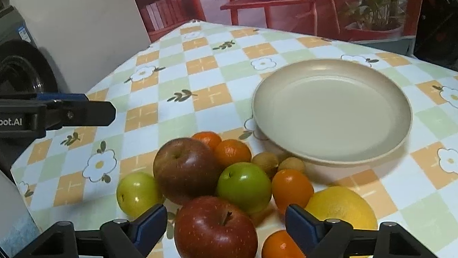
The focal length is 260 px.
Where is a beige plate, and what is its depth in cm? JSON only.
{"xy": [328, 110], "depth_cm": 29.8}
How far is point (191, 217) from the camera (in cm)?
17.4
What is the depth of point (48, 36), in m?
0.994
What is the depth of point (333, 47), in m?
0.420
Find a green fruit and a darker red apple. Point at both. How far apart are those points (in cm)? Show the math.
Green fruit: pixel (138, 192), depth ≈ 23.1 cm
Darker red apple: pixel (186, 168), depth ≈ 21.8 cm
Offset in the image plane ≈ 5.4 cm
Depth offset = 23.1 - 21.8 = 1.3 cm
Distance = √(offset in the image plane² + depth offset²) = √(5.4² + 1.3²) = 5.6 cm
